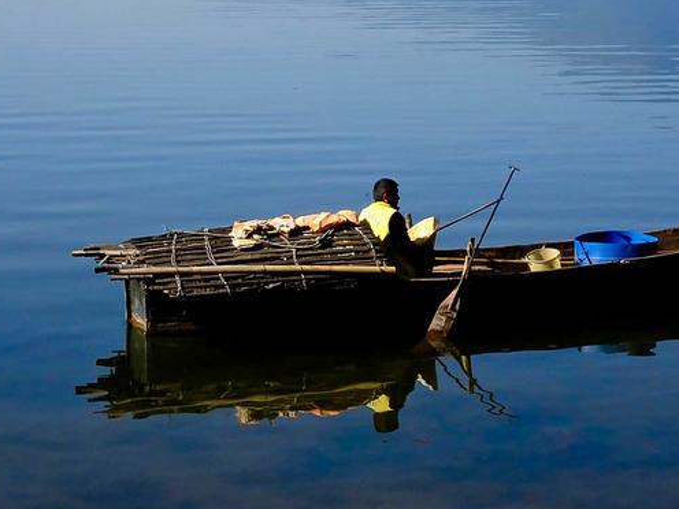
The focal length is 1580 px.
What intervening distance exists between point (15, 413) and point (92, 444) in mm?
921

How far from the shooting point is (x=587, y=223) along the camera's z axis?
18.0m

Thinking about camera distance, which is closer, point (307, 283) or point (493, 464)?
point (493, 464)

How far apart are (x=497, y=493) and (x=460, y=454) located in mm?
835

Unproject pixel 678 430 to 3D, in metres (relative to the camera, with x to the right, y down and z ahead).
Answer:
(2.55, 1.33, 12.00)

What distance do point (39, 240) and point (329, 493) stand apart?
7.67 meters

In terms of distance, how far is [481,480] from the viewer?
10987 mm

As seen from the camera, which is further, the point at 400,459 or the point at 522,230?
the point at 522,230

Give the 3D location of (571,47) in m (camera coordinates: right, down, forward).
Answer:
(4.84, -4.33, 32.96)

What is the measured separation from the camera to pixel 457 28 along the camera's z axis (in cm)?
3600

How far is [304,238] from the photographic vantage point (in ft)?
45.7

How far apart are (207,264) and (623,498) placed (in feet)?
14.3

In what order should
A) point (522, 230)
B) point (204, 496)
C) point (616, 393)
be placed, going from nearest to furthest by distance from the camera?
point (204, 496) < point (616, 393) < point (522, 230)

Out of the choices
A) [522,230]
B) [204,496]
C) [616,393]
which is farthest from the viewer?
[522,230]

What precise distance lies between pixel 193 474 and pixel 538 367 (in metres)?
3.67

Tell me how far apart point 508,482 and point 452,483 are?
386 millimetres

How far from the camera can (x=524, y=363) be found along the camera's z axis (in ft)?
44.8

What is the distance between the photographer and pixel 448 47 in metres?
32.5

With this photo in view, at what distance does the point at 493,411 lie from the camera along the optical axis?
1248cm

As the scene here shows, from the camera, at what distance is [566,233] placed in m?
17.6

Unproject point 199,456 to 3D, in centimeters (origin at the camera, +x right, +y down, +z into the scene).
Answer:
(-102, 146, 1147)

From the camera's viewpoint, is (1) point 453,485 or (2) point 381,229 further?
(2) point 381,229

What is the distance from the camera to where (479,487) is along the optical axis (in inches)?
428
